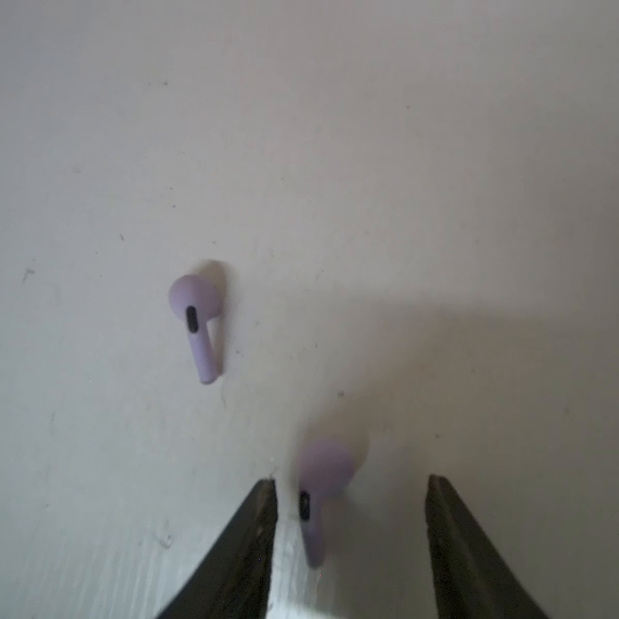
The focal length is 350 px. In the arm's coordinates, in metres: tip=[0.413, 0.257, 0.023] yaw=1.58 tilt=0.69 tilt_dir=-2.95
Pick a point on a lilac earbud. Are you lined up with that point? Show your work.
Lilac earbud: pixel (196, 302)
Spot straight below the gripper: (352, 486)
Offset right in the image ≈ -0.048 m
Offset up in the image ≈ 0.052 m
Image right, in the arm's axes = (cos(yaw), sin(yaw)) = (cos(1.58), sin(1.58)) = (-0.009, 1.000)
Image up, in the arm's axes = (-sin(yaw), cos(yaw)) = (-1.000, -0.009)
Move = offset right × image right + offset up × image up = -0.048 × (-0.009, 1.000) + 0.052 × (-1.000, -0.009) = (-0.052, -0.048) m
New position = tip + move = (0.413, 0.257) + (-0.052, -0.048) = (0.361, 0.209) m
Distance to move = √((-0.052)² + (-0.048)²) = 0.071 m
Lined up (within 0.02 m)? 0.071 ≥ 0.02, so no
